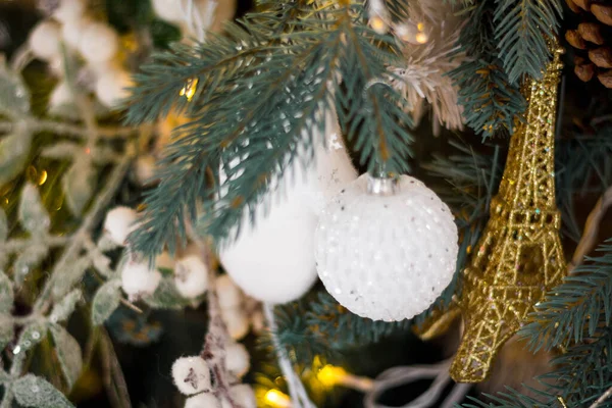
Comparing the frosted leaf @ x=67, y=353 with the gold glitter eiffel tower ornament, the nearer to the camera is the gold glitter eiffel tower ornament.
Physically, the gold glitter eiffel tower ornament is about 14.3 cm in length.
